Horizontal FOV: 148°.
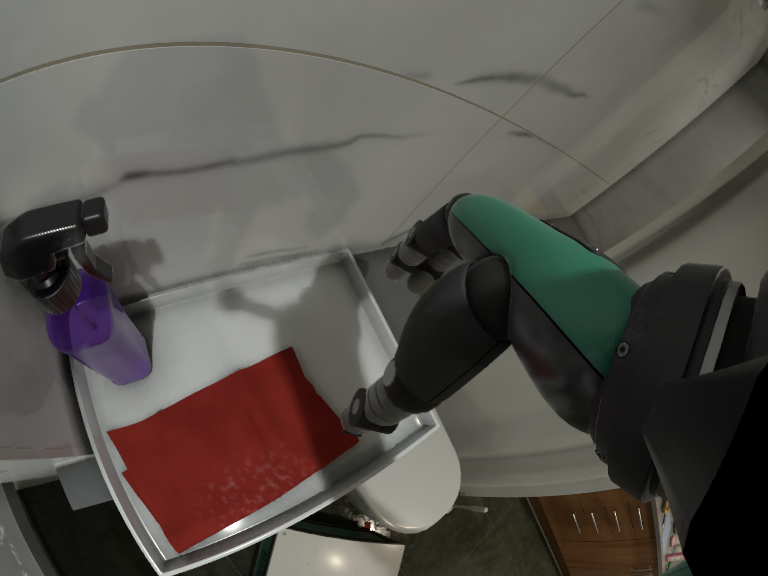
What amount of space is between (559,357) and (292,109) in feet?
0.672

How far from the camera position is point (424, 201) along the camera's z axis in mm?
415

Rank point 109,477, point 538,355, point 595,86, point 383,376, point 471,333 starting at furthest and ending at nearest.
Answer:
1. point 595,86
2. point 109,477
3. point 383,376
4. point 471,333
5. point 538,355

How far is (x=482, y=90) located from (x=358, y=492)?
3.020ft

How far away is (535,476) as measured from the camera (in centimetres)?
81.5

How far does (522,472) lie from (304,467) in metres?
0.985

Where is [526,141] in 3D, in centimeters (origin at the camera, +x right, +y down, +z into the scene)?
(21.0, -21.6, 36.6)

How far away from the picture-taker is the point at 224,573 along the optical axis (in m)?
0.634

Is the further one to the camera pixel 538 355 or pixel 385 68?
pixel 385 68

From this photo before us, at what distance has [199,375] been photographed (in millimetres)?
276

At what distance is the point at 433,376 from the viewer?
0.354 ft

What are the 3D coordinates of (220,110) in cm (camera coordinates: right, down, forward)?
(-10.0, -10.9, 14.0)

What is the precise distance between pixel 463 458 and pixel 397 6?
1.472m

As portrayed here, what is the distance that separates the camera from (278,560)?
584 millimetres

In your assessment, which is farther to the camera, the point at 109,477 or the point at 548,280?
the point at 109,477

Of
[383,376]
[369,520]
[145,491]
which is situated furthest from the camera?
[369,520]

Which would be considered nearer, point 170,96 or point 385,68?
point 170,96

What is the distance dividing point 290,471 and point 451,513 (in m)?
1.435

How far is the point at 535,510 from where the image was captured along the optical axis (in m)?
1.420

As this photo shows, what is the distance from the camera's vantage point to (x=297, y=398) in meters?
0.319

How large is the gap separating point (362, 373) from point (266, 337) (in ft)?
0.437

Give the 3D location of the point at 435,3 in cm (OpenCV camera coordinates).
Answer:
(3.3, -18.2, 12.6)

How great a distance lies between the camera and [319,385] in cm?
34.5
